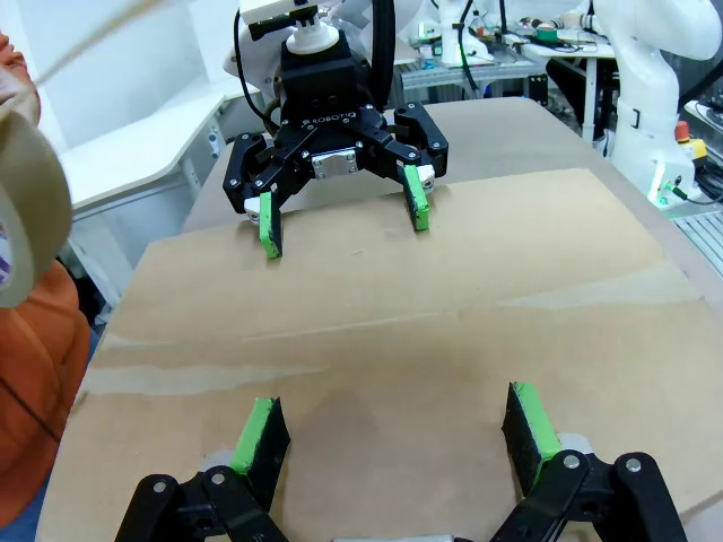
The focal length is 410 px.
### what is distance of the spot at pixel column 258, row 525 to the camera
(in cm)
7.6

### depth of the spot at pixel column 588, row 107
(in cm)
159.3

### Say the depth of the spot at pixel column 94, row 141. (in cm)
110.6

